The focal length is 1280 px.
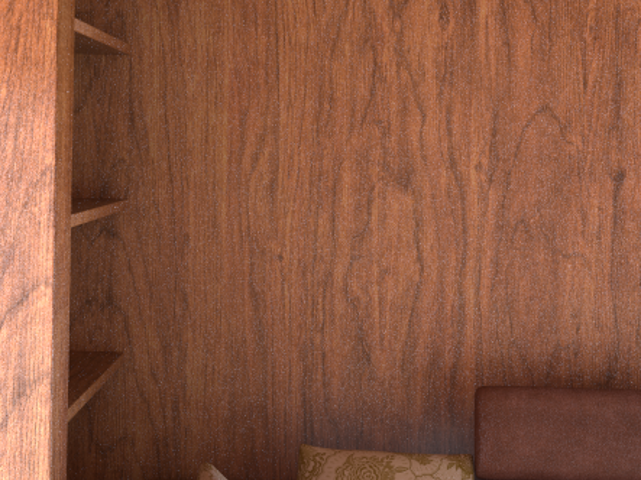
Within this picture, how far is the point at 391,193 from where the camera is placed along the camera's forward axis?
3136 millimetres

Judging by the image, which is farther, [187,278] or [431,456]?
[187,278]

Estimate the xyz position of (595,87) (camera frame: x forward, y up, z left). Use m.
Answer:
(3.11, 0.37, -0.66)

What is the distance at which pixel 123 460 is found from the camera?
3.19 metres

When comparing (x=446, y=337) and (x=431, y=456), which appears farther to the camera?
(x=446, y=337)

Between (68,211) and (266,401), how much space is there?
3.09ft

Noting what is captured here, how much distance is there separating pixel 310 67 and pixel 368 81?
145mm

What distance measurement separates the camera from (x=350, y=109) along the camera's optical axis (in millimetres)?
3122

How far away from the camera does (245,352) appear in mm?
3169

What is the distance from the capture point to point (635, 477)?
2931mm

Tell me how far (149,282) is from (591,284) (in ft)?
3.54

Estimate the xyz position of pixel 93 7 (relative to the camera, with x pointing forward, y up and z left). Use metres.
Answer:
(3.11, 0.57, 0.56)

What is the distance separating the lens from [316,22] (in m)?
3.11

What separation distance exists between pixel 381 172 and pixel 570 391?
682 millimetres

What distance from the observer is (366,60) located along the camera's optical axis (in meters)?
3.11

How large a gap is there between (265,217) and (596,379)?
899mm

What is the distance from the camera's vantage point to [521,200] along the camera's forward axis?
314cm

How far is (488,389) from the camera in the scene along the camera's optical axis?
2.98 m

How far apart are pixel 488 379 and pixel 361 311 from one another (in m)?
0.35

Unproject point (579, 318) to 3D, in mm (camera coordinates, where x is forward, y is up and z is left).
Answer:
(3157, -191, -630)

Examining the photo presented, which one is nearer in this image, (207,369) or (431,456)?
(431,456)
